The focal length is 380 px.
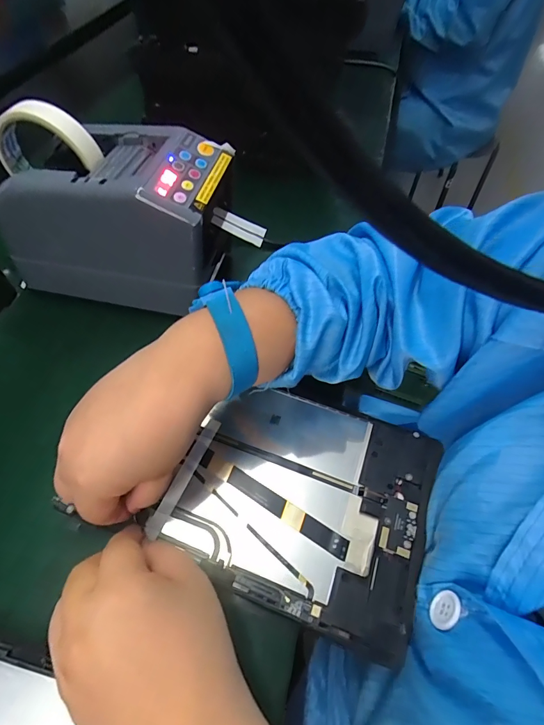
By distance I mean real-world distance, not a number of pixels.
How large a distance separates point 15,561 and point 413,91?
154.1 centimetres

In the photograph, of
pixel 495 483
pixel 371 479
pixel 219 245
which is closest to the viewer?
pixel 495 483

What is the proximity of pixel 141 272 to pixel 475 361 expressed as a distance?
0.28 m

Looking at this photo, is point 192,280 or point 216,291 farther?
point 192,280

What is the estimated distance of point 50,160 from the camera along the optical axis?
369 millimetres

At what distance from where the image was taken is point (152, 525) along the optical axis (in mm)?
254

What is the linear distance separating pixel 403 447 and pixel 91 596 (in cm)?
22.1

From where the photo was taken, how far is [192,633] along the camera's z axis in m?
0.18

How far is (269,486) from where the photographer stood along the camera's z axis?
27.2 centimetres

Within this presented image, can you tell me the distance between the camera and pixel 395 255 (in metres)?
0.24

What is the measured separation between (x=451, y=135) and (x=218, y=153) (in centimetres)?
121.3

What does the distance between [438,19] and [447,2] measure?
87 mm

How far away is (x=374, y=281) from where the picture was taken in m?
0.24

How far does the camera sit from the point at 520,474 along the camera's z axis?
0.640 ft

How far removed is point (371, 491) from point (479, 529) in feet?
0.26

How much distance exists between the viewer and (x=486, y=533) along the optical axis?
19.3 cm

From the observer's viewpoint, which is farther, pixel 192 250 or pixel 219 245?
pixel 219 245

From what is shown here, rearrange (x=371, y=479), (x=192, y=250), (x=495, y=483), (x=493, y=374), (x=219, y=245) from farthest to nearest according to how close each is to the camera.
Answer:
(x=219, y=245), (x=192, y=250), (x=371, y=479), (x=493, y=374), (x=495, y=483)

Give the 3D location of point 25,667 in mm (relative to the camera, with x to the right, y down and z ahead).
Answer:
(-139, 173, 213)

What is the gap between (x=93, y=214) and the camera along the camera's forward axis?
303 millimetres

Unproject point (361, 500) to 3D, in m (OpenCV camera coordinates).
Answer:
(0.064, 0.098, 0.267)

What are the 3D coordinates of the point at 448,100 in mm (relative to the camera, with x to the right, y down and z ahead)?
(560, -835, 1196)

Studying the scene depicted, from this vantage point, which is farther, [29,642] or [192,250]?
[192,250]
